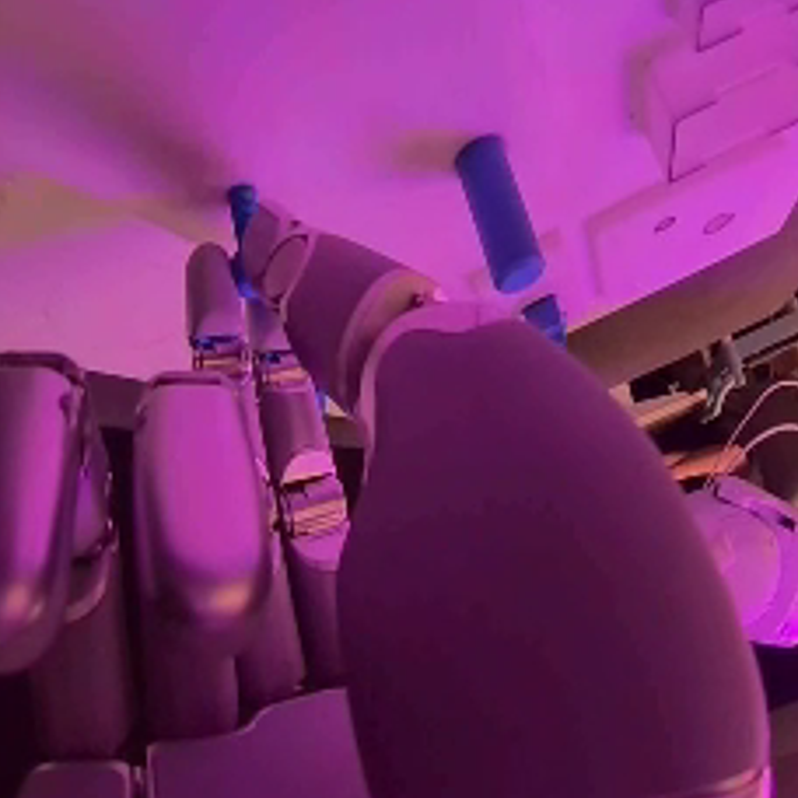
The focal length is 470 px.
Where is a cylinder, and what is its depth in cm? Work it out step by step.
Pixel: (484, 166)
Edge pixels: (475, 142), (524, 288)
Span in pixels = √((524 − 475)² + (288 − 142)²) = 154 px
Actual span ≈ 4.2 cm
Depth = focal length × actual span / span in pixels = 470 × 4.2 / 154 = 12.8 cm
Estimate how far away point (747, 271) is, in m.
0.367
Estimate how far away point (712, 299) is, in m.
0.422
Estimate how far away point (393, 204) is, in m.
0.169
